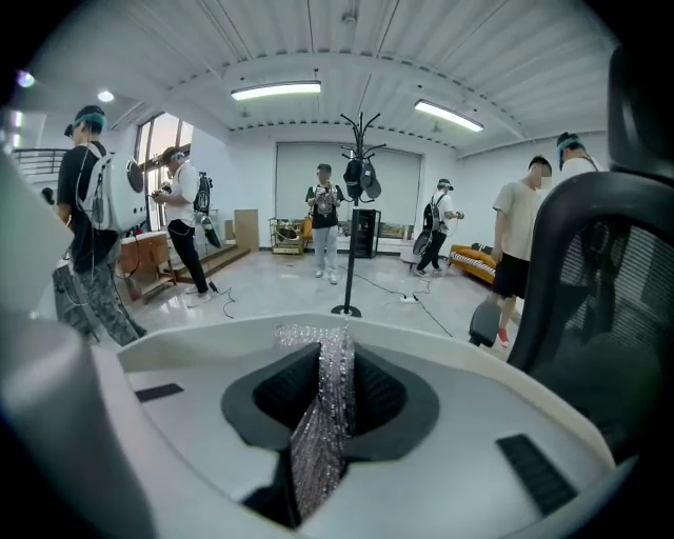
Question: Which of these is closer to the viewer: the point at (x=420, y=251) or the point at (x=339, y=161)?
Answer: The point at (x=420, y=251)

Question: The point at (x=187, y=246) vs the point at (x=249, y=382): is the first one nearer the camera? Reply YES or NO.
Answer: NO

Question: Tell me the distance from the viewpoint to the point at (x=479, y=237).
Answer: 2.8 meters

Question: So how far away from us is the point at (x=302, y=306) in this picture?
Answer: 1.6 meters

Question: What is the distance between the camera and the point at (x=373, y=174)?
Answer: 1.1 meters

